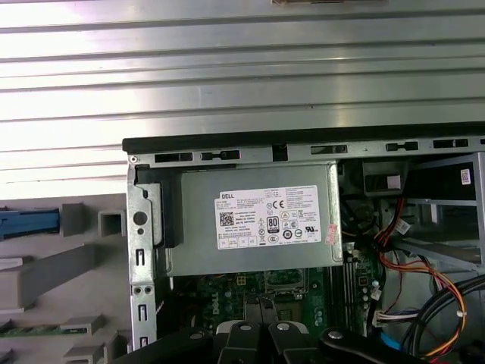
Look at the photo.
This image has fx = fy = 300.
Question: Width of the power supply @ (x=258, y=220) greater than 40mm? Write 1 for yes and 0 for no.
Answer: 1

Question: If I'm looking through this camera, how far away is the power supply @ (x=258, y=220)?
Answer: 222mm

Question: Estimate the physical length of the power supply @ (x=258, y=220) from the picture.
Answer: 116mm

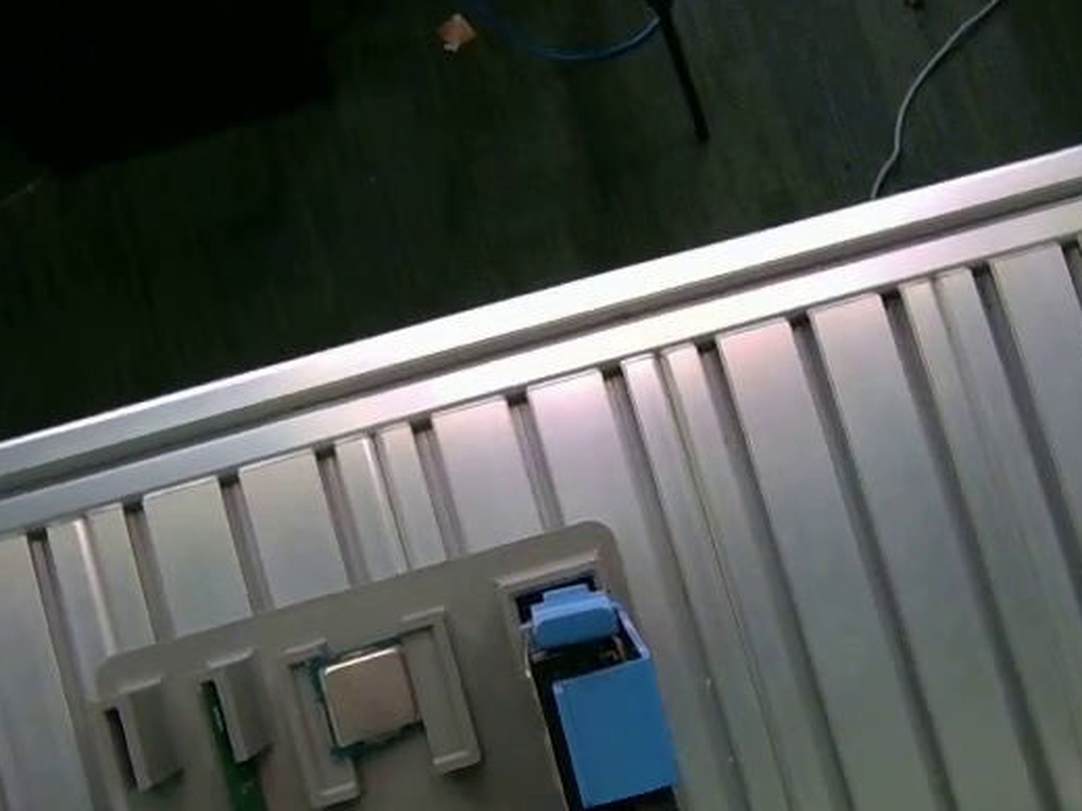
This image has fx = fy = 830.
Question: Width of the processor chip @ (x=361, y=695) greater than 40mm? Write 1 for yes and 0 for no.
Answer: 0

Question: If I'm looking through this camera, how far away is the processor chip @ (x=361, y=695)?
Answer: 304mm

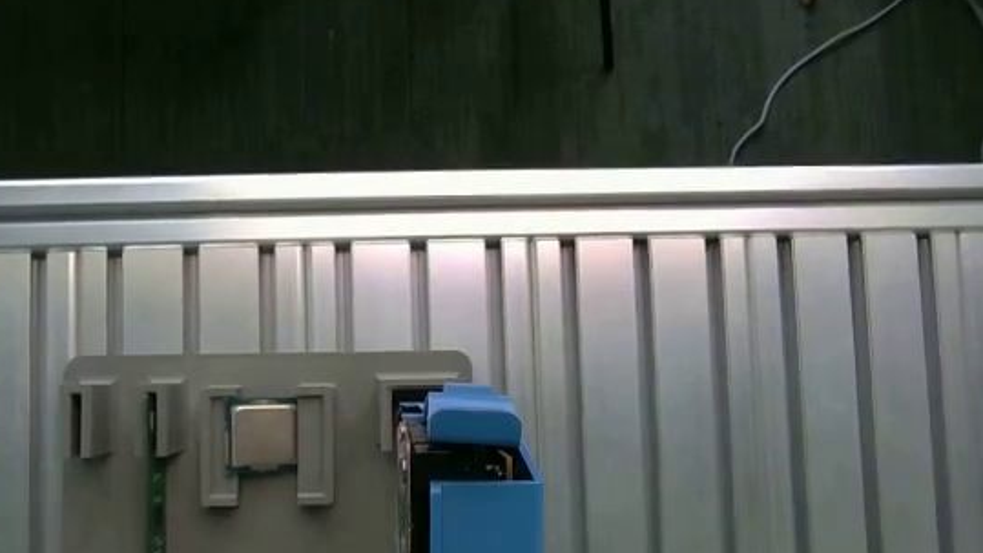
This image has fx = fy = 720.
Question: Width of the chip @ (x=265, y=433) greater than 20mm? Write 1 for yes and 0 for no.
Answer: 1

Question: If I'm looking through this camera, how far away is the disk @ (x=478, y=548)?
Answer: 123mm

